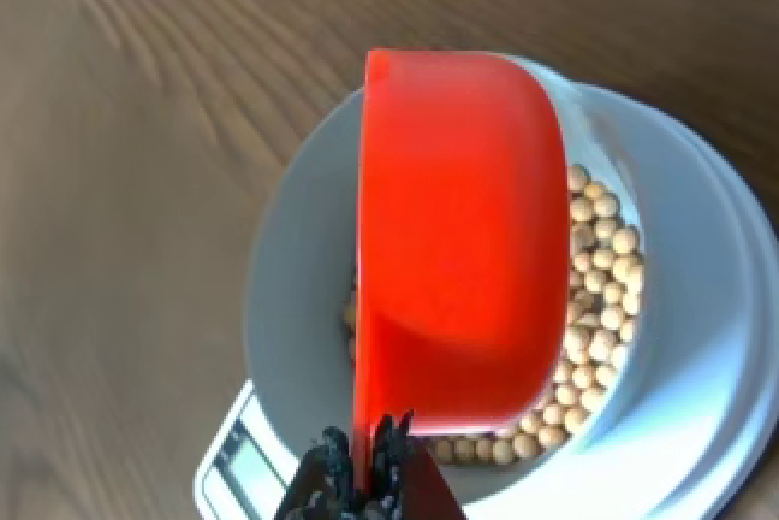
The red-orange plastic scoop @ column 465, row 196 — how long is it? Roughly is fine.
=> Around 6 centimeters, longest side.
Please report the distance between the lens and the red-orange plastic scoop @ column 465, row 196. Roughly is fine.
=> Maybe 11 centimeters.
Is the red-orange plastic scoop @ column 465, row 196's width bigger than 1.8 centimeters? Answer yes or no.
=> yes
